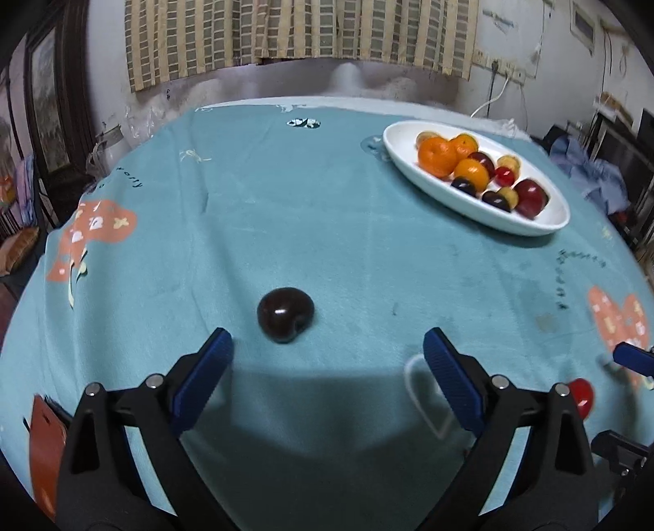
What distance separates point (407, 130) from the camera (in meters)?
0.304

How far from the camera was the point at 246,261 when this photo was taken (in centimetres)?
16.7

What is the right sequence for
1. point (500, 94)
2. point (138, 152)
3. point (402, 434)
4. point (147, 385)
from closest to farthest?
point (147, 385) < point (402, 434) < point (138, 152) < point (500, 94)

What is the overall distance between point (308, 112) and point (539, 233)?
42.0 centimetres

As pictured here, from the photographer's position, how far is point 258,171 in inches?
9.95

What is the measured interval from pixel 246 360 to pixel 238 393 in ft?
0.062

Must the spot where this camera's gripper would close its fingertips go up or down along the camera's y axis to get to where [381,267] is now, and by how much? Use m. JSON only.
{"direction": "up", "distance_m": 0.029}

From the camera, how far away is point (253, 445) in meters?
0.091

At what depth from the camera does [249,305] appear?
14.4cm

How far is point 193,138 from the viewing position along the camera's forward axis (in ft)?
1.049

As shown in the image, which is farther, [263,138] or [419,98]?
[419,98]

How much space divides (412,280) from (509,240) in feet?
0.405

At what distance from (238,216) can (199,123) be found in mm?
332

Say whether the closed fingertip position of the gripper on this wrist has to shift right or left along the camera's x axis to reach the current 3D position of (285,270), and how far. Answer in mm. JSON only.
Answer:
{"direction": "left", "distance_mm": 27}

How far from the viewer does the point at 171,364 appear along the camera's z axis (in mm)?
114

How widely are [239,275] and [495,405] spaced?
0.508ft

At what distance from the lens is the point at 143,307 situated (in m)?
0.135

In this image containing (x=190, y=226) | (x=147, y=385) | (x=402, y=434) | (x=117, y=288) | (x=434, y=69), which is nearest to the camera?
(x=147, y=385)

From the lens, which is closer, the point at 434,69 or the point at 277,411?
the point at 277,411

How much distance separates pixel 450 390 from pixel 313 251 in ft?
0.415

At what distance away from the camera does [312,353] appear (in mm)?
128

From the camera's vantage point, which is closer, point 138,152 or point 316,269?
point 316,269

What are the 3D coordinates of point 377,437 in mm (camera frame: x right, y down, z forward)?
(24, 86, 97)

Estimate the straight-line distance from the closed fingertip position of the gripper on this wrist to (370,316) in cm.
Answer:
2.9

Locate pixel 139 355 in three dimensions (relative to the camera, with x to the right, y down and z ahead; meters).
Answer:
(-0.114, 0.059, 0.113)

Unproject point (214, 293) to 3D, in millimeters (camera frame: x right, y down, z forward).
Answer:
(-71, 22, 147)

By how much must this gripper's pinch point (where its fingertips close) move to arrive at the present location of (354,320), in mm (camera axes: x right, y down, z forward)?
(16, 0, 12)
